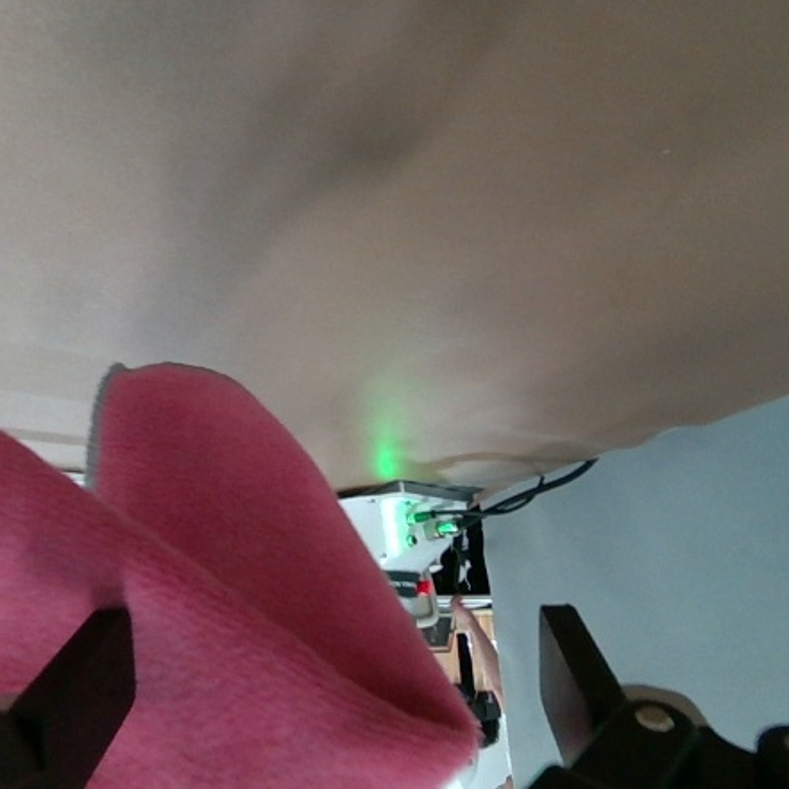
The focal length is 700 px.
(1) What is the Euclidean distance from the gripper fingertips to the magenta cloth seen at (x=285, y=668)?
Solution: 1.7 centimetres
